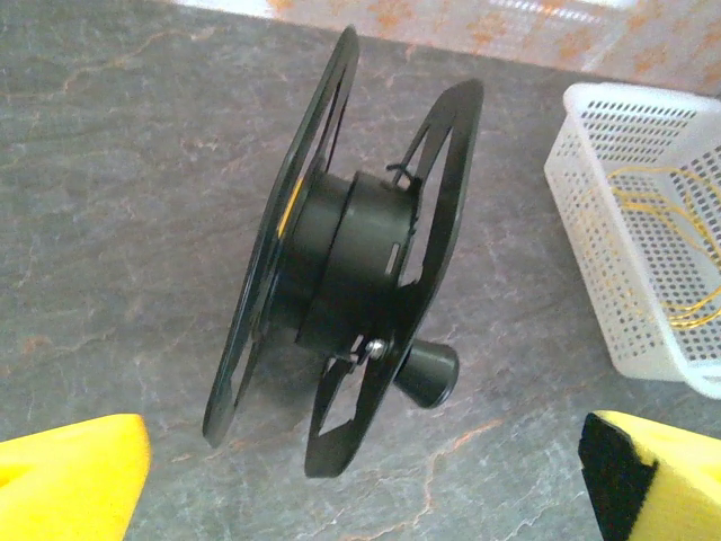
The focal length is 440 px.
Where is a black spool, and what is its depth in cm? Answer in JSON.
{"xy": [350, 271], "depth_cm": 23.5}
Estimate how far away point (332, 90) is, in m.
0.201
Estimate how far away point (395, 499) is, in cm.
36.5
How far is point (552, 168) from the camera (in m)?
0.542
